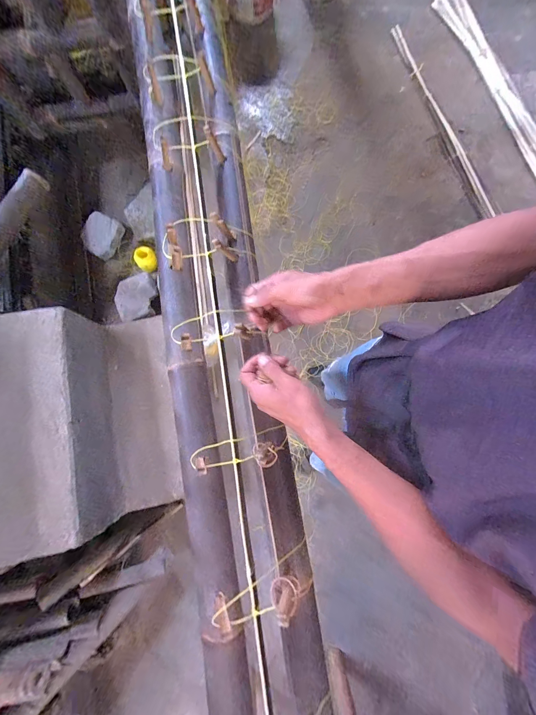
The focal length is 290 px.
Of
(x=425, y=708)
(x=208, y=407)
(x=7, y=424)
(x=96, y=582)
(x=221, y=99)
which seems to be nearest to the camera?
(x=208, y=407)

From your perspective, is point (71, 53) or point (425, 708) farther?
point (425, 708)

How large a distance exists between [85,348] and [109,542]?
2.449 feet

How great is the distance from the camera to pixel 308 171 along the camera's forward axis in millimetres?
1528

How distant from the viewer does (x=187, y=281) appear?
48.7 cm

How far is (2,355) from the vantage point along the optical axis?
0.918 meters

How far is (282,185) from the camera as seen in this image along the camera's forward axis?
149.2cm

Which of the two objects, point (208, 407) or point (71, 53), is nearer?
point (208, 407)

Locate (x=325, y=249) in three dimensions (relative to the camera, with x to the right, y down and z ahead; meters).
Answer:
(0.289, -0.543, 1.445)

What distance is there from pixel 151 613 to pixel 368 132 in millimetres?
2523

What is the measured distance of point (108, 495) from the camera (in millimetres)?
973

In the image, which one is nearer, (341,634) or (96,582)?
(96,582)

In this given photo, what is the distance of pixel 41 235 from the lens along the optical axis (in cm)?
124.4

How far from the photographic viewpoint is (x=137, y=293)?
1.339m

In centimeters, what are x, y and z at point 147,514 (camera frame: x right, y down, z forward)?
(-49.5, 64.7, 117.8)

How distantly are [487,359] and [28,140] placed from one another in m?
1.721

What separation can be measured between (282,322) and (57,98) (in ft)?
4.621

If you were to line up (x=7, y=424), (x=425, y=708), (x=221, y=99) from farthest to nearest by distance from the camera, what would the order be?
(x=425, y=708)
(x=7, y=424)
(x=221, y=99)

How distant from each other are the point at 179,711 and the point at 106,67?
238.6 cm

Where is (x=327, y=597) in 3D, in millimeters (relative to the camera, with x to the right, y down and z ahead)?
(243, 982, 1172)

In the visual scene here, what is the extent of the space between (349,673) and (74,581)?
1.082 metres

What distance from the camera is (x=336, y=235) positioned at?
1480 mm

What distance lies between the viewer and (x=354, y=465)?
31.8 cm
